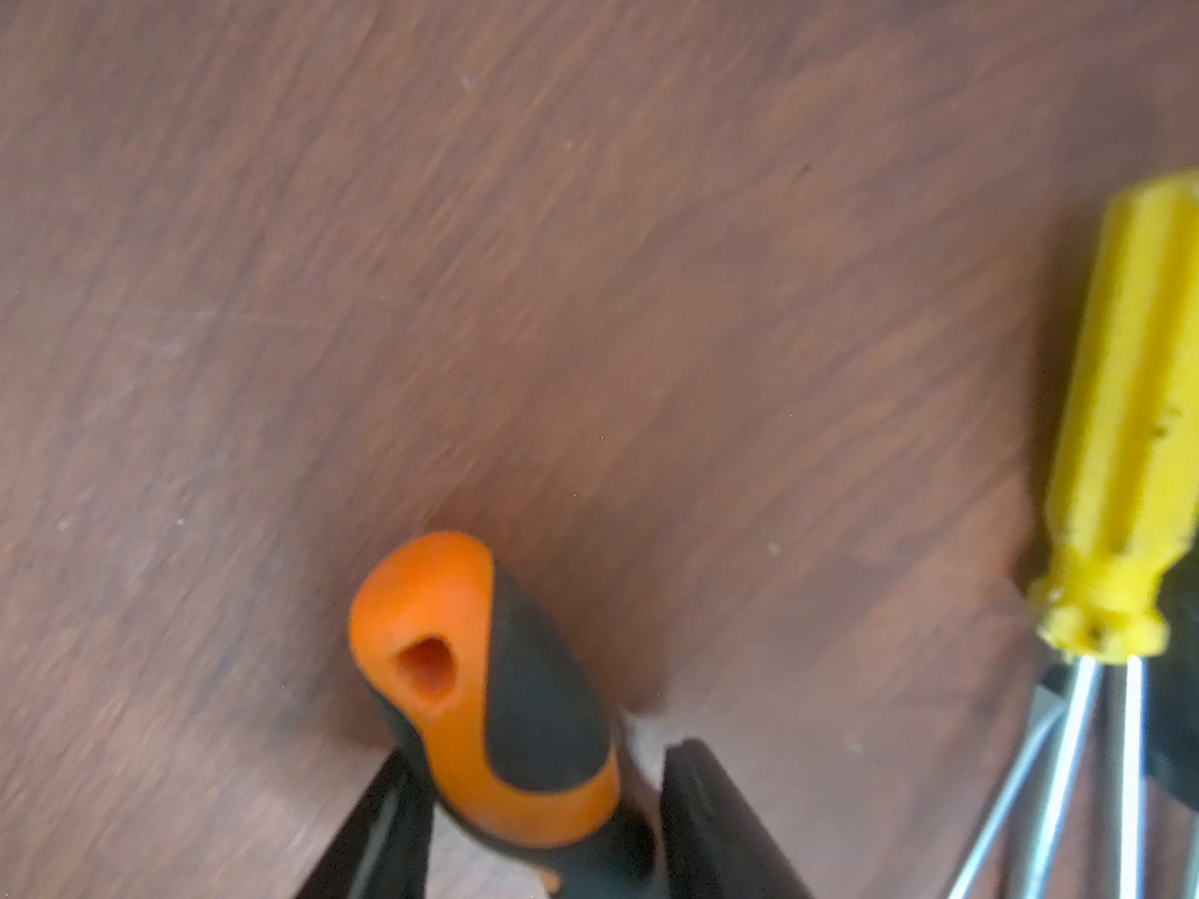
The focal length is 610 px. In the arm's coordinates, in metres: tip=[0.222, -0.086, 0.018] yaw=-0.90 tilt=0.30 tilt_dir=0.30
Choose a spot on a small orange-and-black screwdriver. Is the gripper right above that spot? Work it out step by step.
Small orange-and-black screwdriver: at (497, 707)
Spot straight below the gripper: (554, 759)
Error right in the image ~ -0.009 m
Error up in the image ~ 0.021 m
Image right, in the arm's axes = (cos(yaw), sin(yaw)) = (cos(-0.90), sin(-0.90)) = (0.622, -0.783)
Image up, in the arm's axes = (-sin(yaw), cos(yaw)) = (0.783, 0.622)
Move = error right * image right + error up * image up = -0.009 * (0.622, -0.783) + 0.021 * (0.783, 0.622) = (0.011, 0.020) m
New position = tip + move = (0.222, -0.086) + (0.011, 0.020) = (0.233, -0.066) m
Distance to move = sqrt(0.011**2 + 0.020**2) = 0.023 m
Lined up (within 0.02 m)? 0.023 >= 0.02, so no
